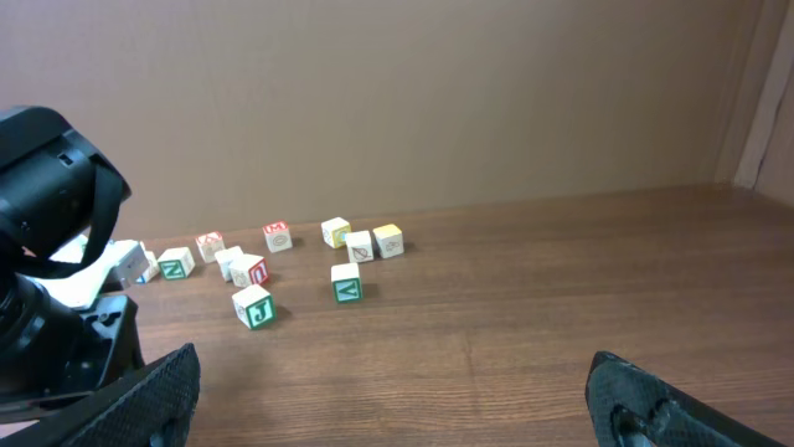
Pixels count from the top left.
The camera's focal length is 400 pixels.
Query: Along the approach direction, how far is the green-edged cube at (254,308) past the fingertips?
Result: about 0.262 m
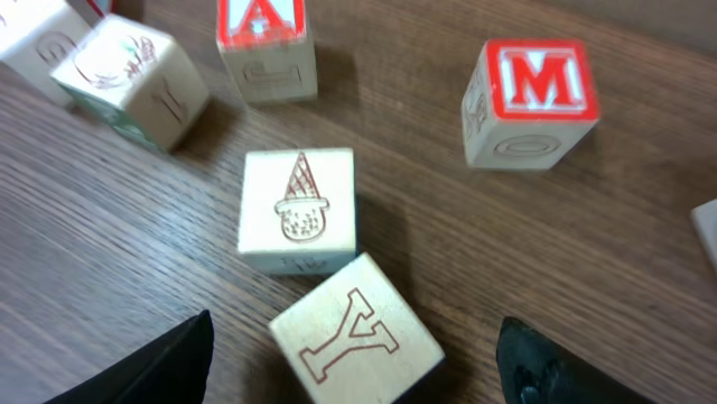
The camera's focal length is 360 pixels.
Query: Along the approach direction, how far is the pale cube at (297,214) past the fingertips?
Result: about 0.019 m
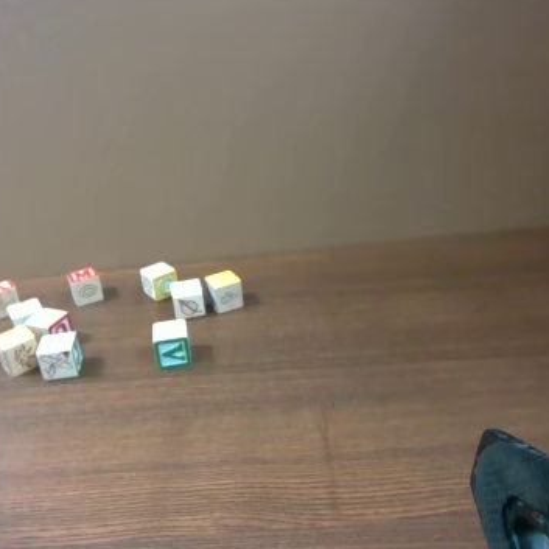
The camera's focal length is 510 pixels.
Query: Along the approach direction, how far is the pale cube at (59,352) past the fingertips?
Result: about 0.290 m
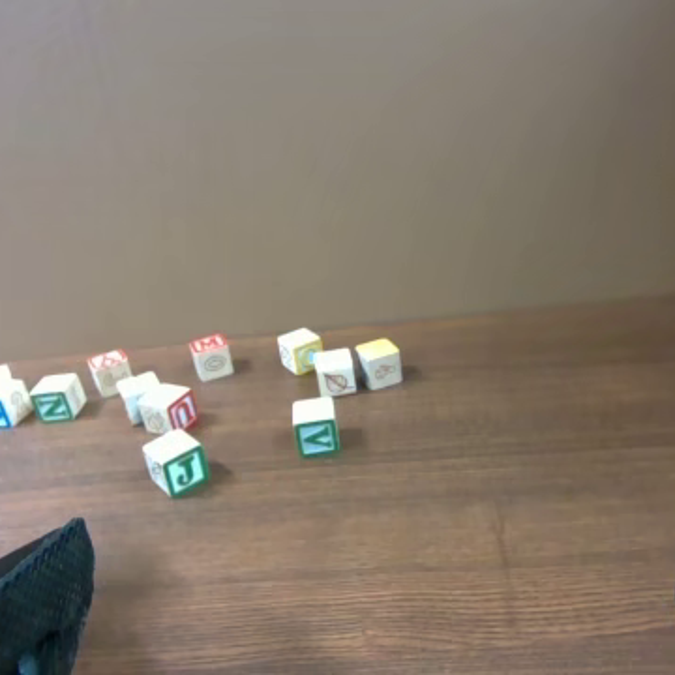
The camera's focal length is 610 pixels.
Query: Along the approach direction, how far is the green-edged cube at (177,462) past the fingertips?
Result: about 0.262 m
